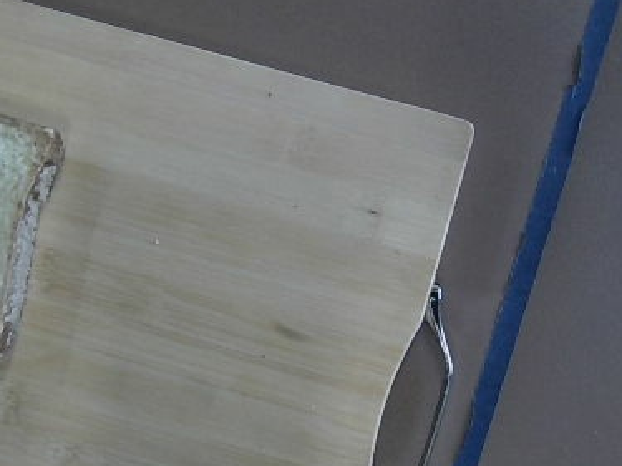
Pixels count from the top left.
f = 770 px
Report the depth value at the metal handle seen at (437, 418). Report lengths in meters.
~0.314 meters

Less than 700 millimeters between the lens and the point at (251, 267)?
yes

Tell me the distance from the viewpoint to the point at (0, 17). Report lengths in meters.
~0.328 meters

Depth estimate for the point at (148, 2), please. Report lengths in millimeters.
~329 millimeters

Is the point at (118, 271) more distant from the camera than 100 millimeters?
yes

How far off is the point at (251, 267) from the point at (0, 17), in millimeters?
~144 millimeters

